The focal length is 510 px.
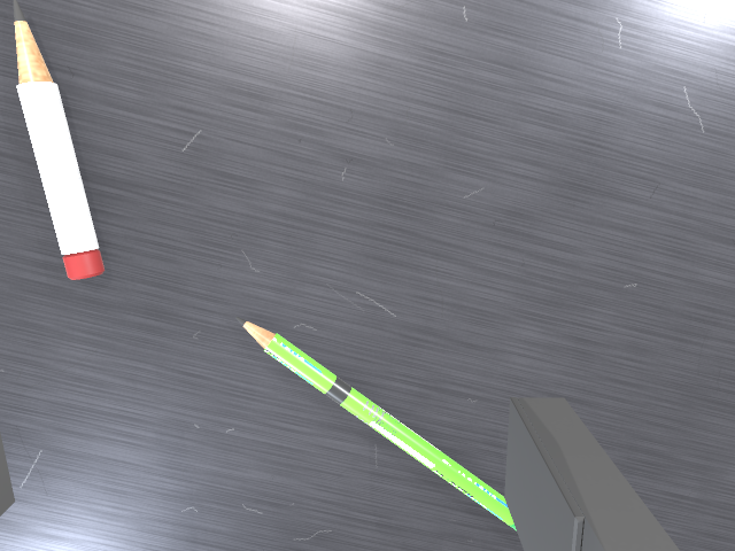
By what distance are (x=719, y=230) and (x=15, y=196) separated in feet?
0.83

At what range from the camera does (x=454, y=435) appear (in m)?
0.20

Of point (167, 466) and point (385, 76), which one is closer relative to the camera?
point (385, 76)

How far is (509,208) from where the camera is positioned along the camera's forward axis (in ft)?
0.60

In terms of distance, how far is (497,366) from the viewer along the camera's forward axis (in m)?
0.20

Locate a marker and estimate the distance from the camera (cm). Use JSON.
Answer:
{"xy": [55, 156], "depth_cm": 16.7}

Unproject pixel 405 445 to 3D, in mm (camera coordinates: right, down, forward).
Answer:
(14, 64, 192)

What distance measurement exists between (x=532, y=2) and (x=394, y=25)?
1.84 inches

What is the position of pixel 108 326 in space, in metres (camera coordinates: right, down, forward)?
(-0.096, 0.019, 0.189)

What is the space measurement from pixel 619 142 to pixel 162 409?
0.637 ft

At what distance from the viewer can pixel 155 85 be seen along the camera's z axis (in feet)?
0.57

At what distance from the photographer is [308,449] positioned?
0.20 meters

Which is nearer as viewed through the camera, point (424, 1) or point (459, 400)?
point (424, 1)

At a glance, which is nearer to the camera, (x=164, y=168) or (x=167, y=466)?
(x=164, y=168)

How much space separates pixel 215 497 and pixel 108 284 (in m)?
0.09

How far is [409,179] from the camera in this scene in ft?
0.60

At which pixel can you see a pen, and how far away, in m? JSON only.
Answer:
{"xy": [379, 420], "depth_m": 0.190}

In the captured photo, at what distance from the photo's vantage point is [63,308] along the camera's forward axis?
188 mm

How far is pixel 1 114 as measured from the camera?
0.575 ft
